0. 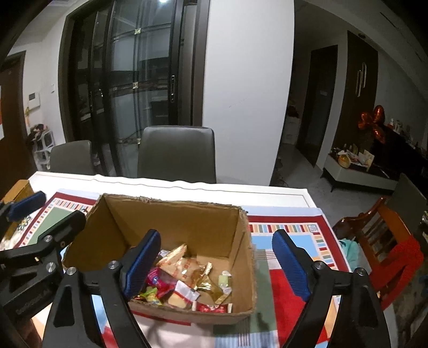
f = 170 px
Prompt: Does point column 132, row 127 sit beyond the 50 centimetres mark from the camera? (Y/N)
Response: Y.

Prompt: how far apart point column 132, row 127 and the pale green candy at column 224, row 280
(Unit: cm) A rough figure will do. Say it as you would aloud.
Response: One hundred forty-four centimetres.

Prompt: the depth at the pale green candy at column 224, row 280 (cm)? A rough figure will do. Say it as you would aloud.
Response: Twenty-six centimetres.

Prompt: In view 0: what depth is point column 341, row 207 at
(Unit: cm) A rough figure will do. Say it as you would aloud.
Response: One hundred fifty-seven centimetres.

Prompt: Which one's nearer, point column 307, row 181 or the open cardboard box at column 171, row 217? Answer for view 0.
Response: The open cardboard box at column 171, row 217.

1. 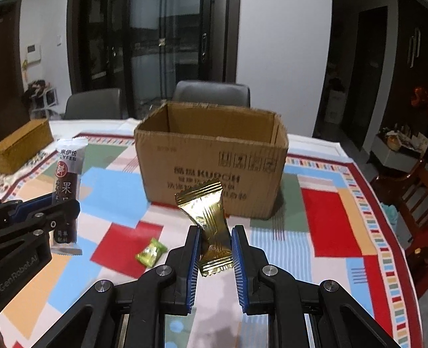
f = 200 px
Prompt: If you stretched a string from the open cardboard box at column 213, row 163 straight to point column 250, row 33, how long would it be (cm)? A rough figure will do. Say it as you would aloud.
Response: One hundred eighteen centimetres.

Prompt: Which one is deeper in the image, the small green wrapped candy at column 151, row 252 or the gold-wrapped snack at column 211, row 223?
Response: The small green wrapped candy.

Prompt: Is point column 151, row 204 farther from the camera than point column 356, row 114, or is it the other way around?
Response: Point column 356, row 114.

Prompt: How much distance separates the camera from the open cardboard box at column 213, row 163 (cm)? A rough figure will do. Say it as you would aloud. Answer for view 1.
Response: Thirty centimetres.

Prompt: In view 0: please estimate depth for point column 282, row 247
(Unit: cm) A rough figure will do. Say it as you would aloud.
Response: Ten centimetres.

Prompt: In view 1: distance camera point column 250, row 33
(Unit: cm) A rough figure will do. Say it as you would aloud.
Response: One hundred six centimetres.

